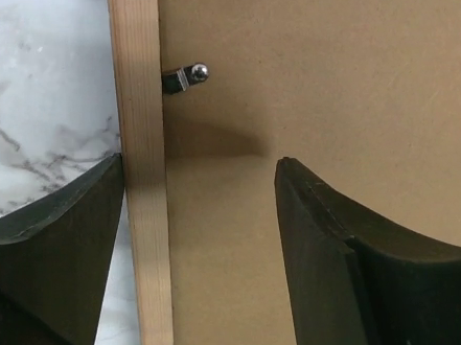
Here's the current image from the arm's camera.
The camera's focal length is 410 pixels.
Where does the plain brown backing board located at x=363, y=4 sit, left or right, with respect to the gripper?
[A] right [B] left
A

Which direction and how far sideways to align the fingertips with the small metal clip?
left: 8 millimetres

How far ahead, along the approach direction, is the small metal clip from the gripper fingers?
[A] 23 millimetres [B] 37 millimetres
A

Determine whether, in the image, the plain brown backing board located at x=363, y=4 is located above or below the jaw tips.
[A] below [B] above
B

